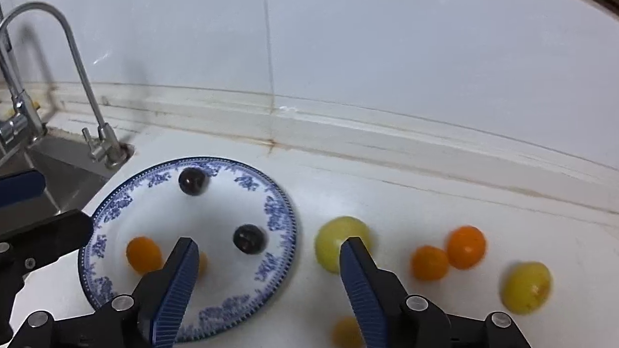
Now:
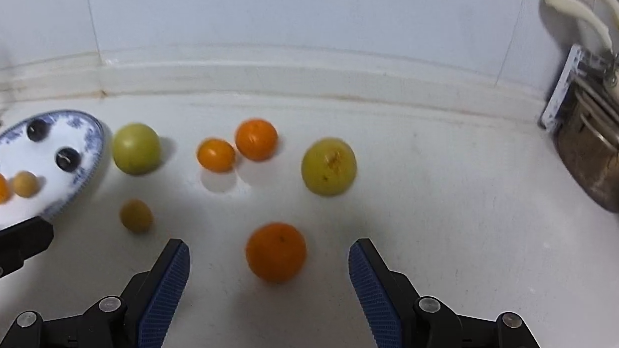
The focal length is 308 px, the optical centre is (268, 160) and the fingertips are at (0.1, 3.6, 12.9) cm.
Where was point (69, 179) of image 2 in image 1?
[253, 267]
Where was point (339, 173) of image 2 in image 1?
[539, 301]
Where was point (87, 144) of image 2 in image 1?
[270, 219]
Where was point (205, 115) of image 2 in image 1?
[400, 197]
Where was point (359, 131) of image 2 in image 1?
[536, 235]
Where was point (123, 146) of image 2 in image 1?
[333, 244]
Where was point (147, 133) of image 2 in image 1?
[359, 229]
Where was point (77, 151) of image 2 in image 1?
[260, 230]
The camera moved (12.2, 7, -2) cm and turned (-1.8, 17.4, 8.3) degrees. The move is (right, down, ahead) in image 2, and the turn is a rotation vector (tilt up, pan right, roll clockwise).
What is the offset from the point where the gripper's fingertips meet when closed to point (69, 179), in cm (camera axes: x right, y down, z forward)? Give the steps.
Match in image 1: (253, 267)
Lens distortion: too large to triangulate
Depth by eye ≈ 26.0 cm
Right of the camera ≈ -19.9 cm
Down from the camera ≈ 1.9 cm
From the fingertips = (right, down, depth) - fingertips = (-19.9, 1.9, 26.0) - (0.1, 3.6, 12.9) = (-20.0, -1.7, 13.1) cm
Between the fingers? no
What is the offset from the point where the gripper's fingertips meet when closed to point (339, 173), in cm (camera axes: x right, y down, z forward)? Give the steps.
Match in image 1: (539, 301)
Lens distortion: too large to triangulate
Depth by eye ≈ 23.9 cm
Right of the camera = (x - centre x) * depth / focal length = (339 - 268) * 23.9 / 308 = 5.5 cm
Down from the camera = (y - centre y) * depth / focal length = (173 - 160) * 23.9 / 308 = 1.0 cm
From the fingertips = (right, down, depth) - fingertips = (5.5, 1.0, 23.9) - (0.1, 3.6, 12.9) = (5.4, -2.6, 11.0) cm
Between the fingers? no
